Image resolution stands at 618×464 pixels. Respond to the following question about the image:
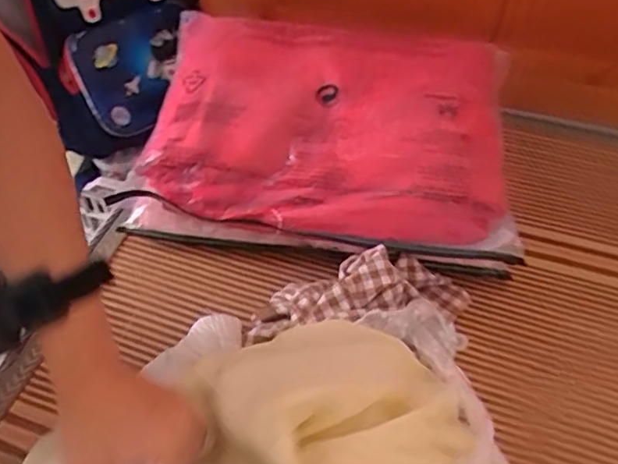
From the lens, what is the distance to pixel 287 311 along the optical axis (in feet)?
2.058

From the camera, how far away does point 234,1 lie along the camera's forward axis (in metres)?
0.950

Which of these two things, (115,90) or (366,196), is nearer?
(366,196)

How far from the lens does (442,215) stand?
65.0cm

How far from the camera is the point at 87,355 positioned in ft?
1.280

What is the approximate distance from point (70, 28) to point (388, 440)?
0.782 meters

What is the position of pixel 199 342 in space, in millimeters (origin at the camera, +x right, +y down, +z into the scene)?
(-109, 110, 599)

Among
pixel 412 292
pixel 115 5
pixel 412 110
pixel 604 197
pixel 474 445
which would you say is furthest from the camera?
pixel 115 5

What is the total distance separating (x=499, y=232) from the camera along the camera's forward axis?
64.3cm

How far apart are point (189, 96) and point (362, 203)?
247 mm

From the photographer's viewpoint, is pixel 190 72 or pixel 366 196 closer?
pixel 366 196

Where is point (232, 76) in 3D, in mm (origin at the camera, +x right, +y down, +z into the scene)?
(-92, -187, 730)

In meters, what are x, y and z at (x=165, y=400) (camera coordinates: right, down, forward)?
(-0.096, 0.112, 0.401)

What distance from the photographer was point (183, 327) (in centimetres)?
76.0

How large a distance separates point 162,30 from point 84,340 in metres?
0.753

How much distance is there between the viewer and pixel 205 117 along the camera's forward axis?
27.09 inches

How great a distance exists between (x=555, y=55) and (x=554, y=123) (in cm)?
11.3

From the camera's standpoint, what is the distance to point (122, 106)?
3.165ft

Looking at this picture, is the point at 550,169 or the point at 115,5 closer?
the point at 550,169

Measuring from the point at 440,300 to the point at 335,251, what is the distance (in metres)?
0.131

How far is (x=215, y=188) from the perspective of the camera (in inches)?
26.63

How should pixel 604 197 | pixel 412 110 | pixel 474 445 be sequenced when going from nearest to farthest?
pixel 474 445 → pixel 412 110 → pixel 604 197

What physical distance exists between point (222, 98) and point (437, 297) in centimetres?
34.1
